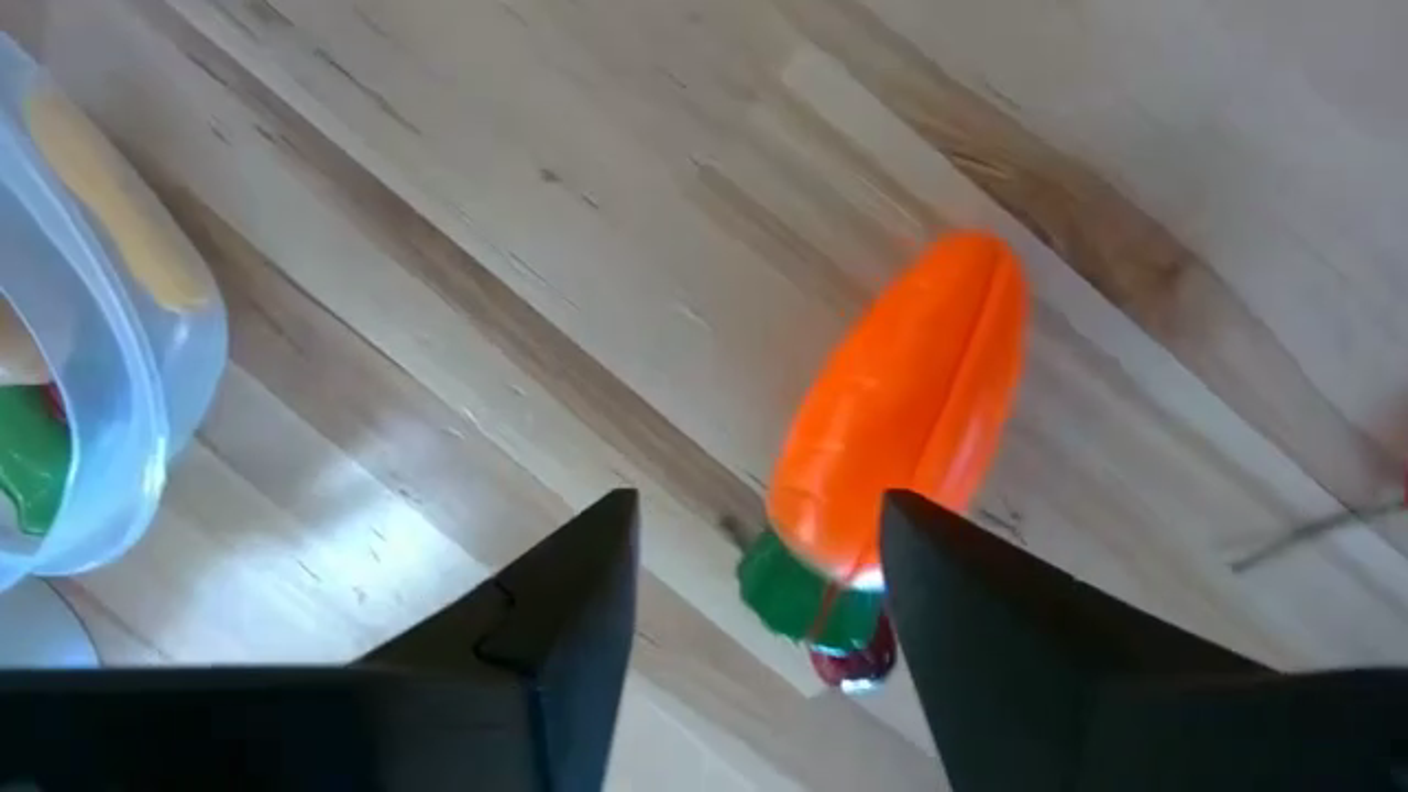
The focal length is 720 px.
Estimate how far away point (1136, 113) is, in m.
0.12
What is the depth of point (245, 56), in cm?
17.8
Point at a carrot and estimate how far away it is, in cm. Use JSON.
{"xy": [905, 430], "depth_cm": 12.5}
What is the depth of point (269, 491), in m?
0.25
